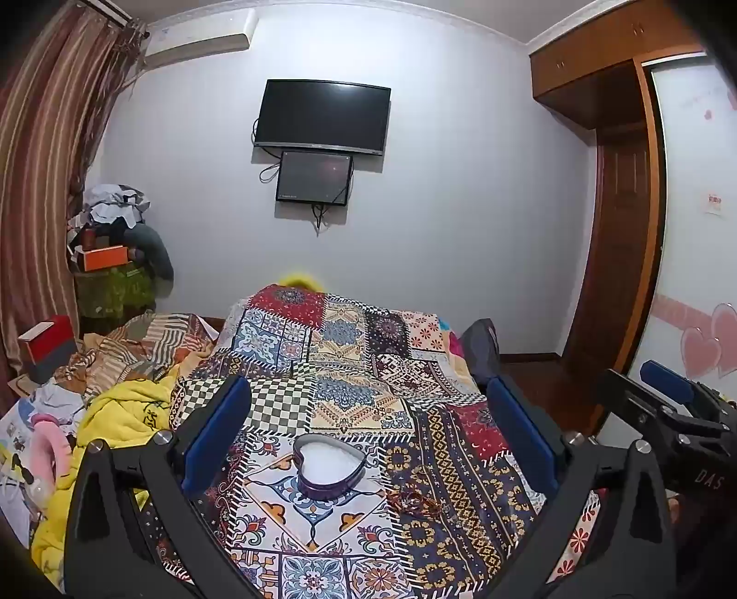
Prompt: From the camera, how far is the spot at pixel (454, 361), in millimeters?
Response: 922 millimeters

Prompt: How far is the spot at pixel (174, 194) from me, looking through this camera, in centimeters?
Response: 137.7 centimeters

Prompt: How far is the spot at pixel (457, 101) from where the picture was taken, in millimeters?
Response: 1427 millimeters

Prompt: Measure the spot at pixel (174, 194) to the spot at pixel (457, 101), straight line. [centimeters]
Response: 188.2 centimeters

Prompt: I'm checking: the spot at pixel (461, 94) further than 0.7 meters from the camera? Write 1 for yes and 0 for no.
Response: 1

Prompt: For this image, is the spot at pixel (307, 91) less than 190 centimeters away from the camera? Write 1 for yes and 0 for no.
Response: 1

